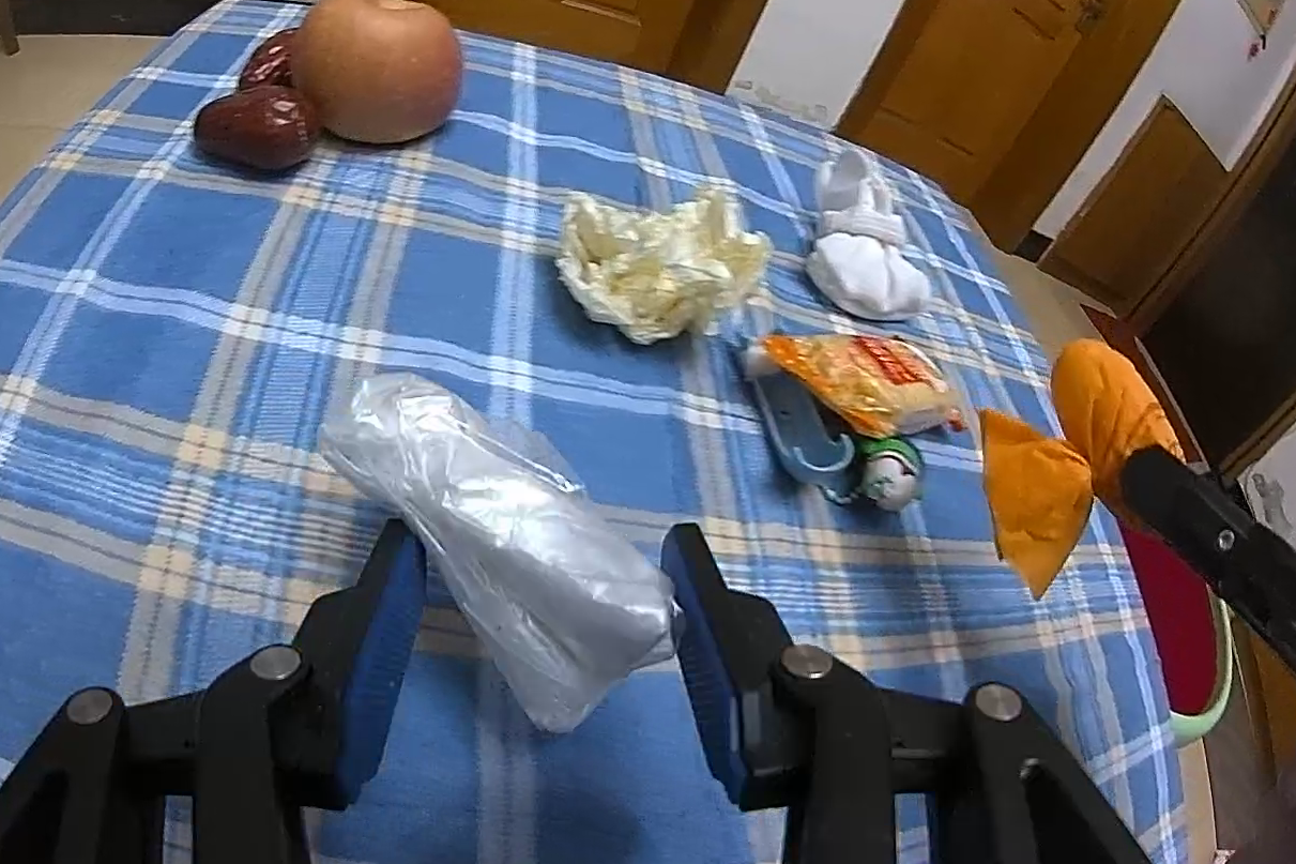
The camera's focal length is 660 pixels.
**Question:** Starting above the orange snack packet near [859, 384], does the gripper need to move left in the image to reach the apple?
**Answer:** Yes.

**Question:** In the camera's image, would moving the orange snack packet near [859, 384] straight to the left head it toward the apple?
**Answer:** Yes.

